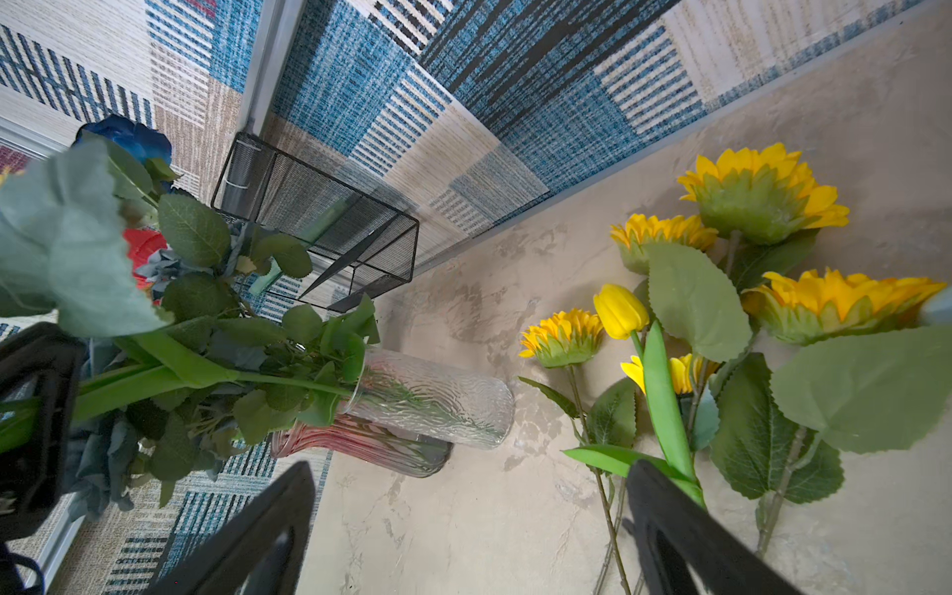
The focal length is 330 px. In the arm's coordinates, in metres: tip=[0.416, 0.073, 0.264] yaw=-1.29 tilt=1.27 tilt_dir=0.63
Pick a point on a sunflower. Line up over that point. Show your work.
Sunflower: pixel (758, 193)
Where the gripper would land: (745, 535)
Gap right in the image ≈ 0.105 m
Gap up in the image ≈ 0.183 m
Image right, in the arm's axes = (cos(yaw), sin(yaw)) = (cos(-1.29), sin(-1.29)) = (0.277, -0.961)
Image up, in the arm's axes = (-sin(yaw), cos(yaw)) = (0.961, 0.277)
Move = gap right · image right + gap up · image up = 0.105 · (0.277, -0.961) + 0.183 · (0.961, 0.277) = (0.205, -0.050) m
Goal = tip + move = (0.416, 0.073) + (0.205, -0.050) = (0.621, 0.023) m
Distance to move = √(0.205² + (-0.050)²) = 0.211 m
Lined up already (within 0.02 m)? 0.211 ≥ 0.02, so no
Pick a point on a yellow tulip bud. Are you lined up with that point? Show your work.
Yellow tulip bud: pixel (623, 313)
Where the gripper would land: (745, 535)
Gap right in the image ≈ -0.008 m
Gap up in the image ≈ 0.140 m
Image right, in the arm's axes = (cos(yaw), sin(yaw)) = (cos(-1.29), sin(-1.29)) = (0.277, -0.961)
Image up, in the arm's axes = (-sin(yaw), cos(yaw)) = (0.961, 0.277)
Move = gap right · image right + gap up · image up = -0.008 · (0.277, -0.961) + 0.140 · (0.961, 0.277) = (0.132, 0.046) m
Goal = tip + move = (0.416, 0.073) + (0.132, 0.046) = (0.548, 0.119) m
Distance to move = √(0.132² + 0.046²) = 0.140 m
Lined up (within 0.02 m)? 0.140 ≥ 0.02, so no
